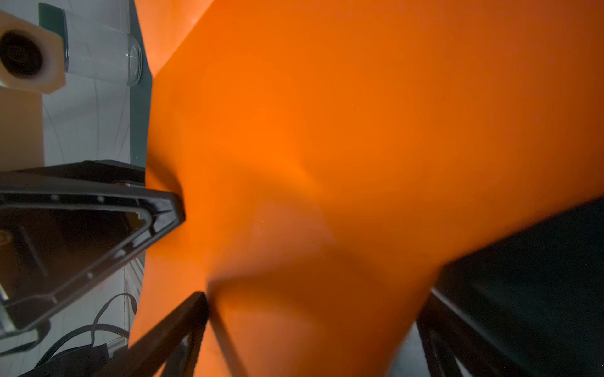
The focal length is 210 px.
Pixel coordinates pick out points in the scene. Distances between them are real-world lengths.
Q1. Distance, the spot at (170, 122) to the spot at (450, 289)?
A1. 15.6 cm

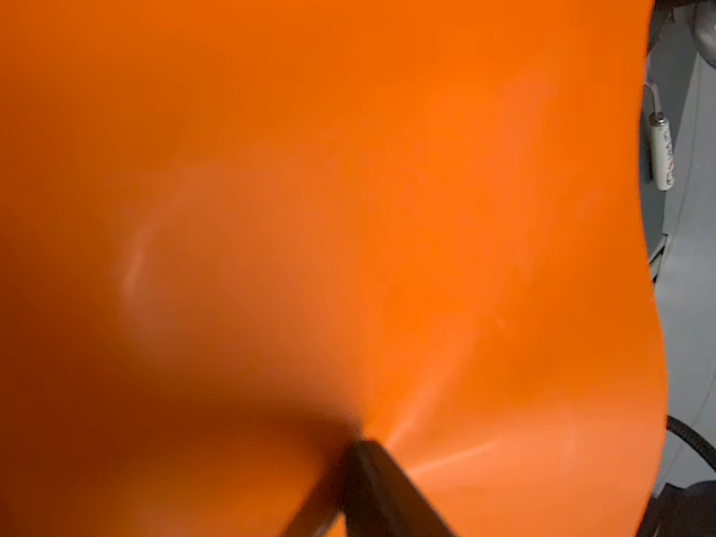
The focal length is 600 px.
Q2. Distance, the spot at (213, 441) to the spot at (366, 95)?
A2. 4.4 cm

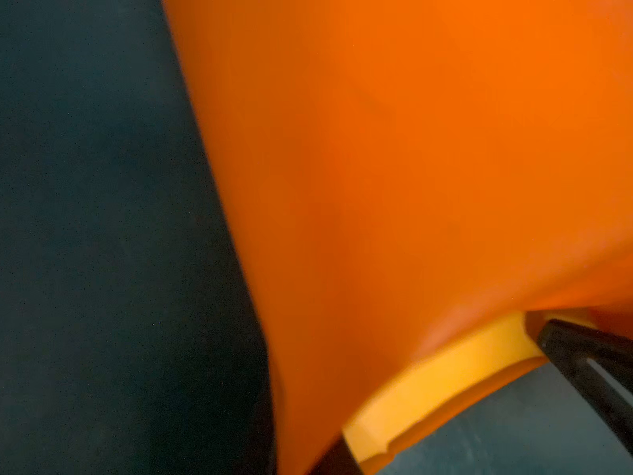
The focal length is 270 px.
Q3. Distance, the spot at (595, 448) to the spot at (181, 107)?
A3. 24.8 cm

